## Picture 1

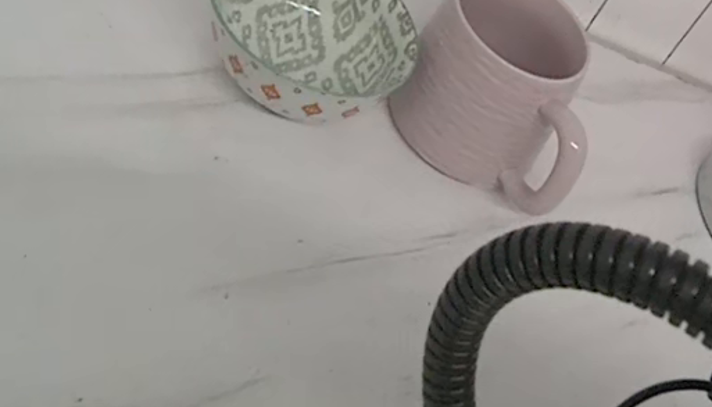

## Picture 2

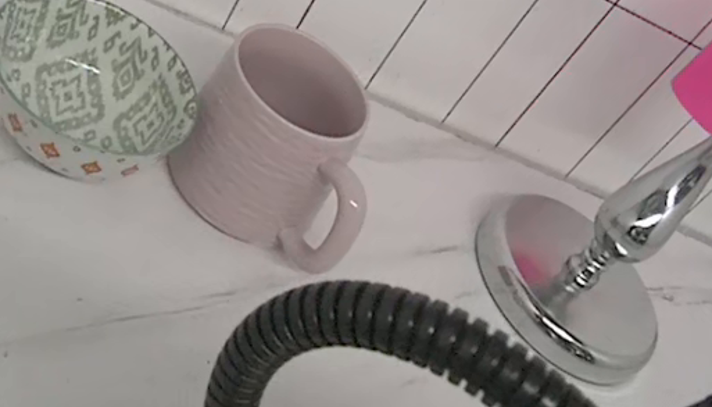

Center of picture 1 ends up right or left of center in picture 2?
left
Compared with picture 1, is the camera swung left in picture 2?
no
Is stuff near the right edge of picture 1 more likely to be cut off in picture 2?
no
